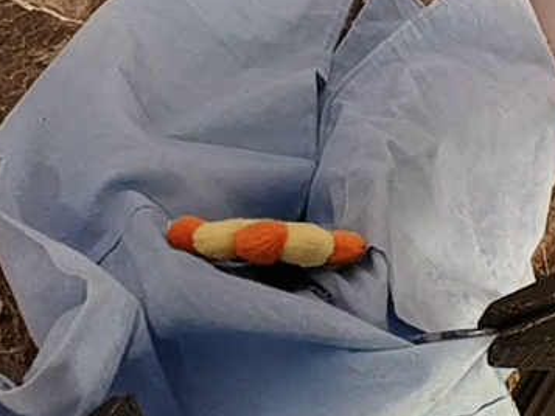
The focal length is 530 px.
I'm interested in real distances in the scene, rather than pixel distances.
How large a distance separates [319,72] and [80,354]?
0.897 ft

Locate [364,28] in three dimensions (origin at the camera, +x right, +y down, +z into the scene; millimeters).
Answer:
(69, -145, 411)

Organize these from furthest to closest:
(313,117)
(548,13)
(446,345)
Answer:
(548,13)
(313,117)
(446,345)

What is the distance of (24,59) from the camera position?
298mm

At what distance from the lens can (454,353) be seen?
124 mm

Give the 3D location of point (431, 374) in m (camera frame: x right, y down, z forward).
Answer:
(0.037, 0.042, 0.125)

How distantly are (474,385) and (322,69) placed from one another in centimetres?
28.7

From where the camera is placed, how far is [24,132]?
0.875 feet

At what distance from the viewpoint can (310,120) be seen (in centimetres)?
34.8

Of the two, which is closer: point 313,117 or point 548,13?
point 313,117

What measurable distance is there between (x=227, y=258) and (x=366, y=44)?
28.4 cm

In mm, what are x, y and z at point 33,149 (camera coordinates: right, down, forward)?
(-131, -28, 265)

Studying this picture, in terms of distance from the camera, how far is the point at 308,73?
1.192ft

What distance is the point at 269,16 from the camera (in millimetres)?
383

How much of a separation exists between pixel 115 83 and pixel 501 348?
0.847 feet

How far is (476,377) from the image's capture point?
0.447 ft

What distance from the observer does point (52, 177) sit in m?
0.264

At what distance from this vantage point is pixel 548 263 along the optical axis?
485 millimetres

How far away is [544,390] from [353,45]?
0.361 m

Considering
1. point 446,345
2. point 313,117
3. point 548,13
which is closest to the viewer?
point 446,345

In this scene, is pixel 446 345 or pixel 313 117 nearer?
pixel 446 345

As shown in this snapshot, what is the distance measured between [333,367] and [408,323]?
4.4cm
